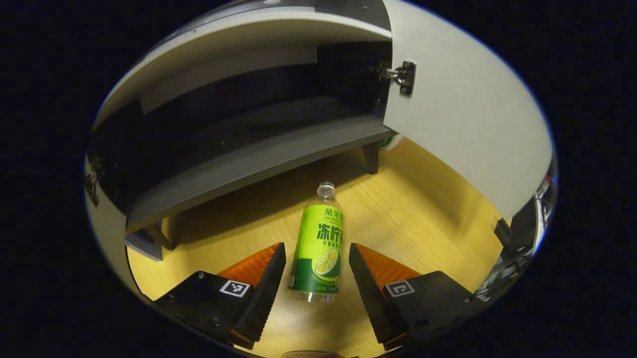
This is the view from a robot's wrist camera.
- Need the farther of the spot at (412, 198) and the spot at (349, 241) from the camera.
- the spot at (412, 198)
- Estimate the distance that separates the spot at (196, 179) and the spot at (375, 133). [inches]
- approximately 9.9 inches
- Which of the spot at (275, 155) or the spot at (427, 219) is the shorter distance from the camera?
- the spot at (275, 155)
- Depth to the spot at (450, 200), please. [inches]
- approximately 10.8 inches
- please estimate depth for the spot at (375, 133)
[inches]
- approximately 8.4 inches
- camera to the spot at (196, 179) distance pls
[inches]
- approximately 6.0 inches
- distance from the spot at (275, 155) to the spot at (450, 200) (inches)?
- approximately 14.9 inches
